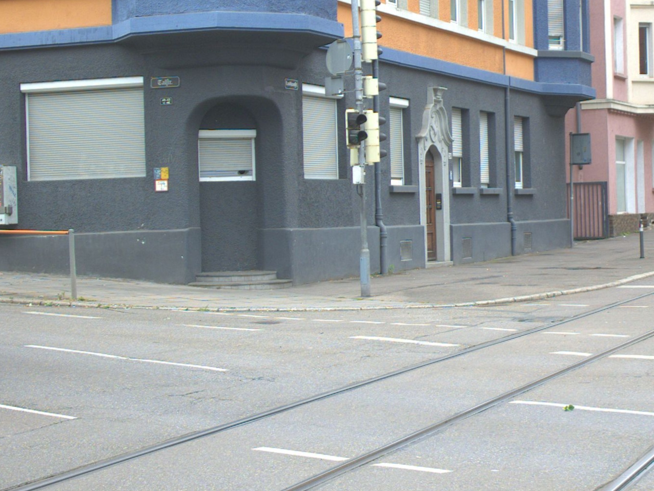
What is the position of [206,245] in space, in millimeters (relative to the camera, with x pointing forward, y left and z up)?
(28538, 2046, -1)

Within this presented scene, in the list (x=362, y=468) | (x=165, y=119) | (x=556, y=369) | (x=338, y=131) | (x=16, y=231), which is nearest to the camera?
(x=362, y=468)

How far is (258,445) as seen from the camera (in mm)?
10988

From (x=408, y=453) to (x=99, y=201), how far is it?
19.2 metres

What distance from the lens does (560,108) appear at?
43.8m

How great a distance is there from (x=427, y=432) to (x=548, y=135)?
3208 cm

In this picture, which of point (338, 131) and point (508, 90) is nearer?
point (338, 131)

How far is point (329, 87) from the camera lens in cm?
3018

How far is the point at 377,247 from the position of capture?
89.3ft

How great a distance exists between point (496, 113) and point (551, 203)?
4.34 metres

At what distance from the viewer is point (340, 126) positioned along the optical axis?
102 ft

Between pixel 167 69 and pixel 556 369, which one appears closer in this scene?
pixel 556 369

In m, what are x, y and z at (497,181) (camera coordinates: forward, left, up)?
(39.52, -4.04, 1.51)

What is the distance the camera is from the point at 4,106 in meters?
29.9

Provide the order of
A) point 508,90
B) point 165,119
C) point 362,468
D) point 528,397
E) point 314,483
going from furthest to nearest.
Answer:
point 508,90 → point 165,119 → point 528,397 → point 362,468 → point 314,483

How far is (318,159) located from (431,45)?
20.1 ft

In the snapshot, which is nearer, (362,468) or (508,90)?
(362,468)

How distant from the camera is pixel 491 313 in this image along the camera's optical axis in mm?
23069

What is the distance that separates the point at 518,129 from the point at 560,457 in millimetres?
30743

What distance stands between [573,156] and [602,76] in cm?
229

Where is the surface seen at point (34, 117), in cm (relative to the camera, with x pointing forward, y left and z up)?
(2960, 515, 223)

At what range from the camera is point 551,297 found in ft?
87.3

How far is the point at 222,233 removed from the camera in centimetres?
2909
